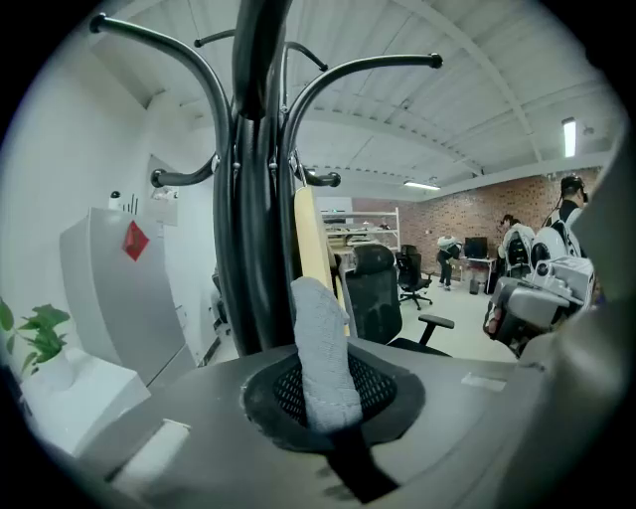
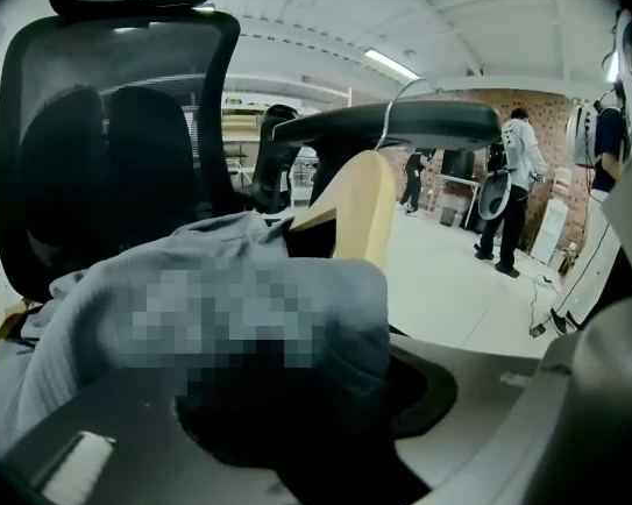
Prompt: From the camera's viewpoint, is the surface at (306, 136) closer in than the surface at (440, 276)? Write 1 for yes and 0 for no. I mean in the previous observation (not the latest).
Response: 1

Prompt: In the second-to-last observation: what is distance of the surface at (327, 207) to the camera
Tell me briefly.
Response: I'd estimate 3.95 m.

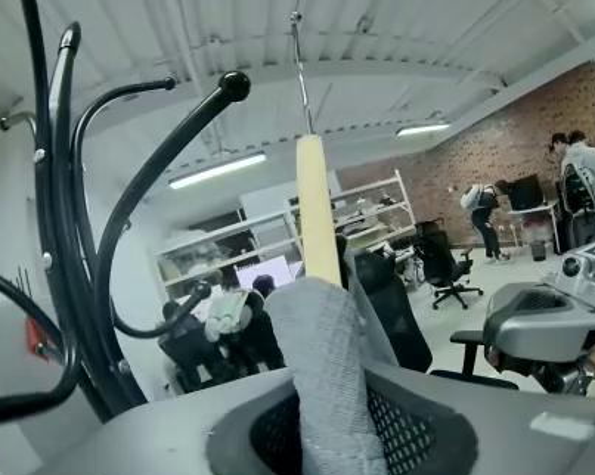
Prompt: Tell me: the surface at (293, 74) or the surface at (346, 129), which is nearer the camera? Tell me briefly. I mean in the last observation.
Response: I'd say the surface at (293, 74).

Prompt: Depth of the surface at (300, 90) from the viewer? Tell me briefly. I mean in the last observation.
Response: Maybe 2.07 m.

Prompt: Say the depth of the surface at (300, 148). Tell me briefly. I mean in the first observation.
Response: I'd estimate 2.16 m.

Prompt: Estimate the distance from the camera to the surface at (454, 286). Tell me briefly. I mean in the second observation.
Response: The depth is 1.06 m.

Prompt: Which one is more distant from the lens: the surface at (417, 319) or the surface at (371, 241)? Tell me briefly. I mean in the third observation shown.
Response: The surface at (371, 241) is further.

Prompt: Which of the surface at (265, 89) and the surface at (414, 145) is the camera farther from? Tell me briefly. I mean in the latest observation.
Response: That's the surface at (414, 145).

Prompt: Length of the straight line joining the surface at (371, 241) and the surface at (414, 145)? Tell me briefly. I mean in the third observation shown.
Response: Straight line: 2.54 m.

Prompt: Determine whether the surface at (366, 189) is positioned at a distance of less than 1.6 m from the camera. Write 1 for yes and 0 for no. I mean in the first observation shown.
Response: 0

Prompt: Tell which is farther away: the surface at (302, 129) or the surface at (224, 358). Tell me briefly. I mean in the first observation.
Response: My answer is the surface at (302, 129).

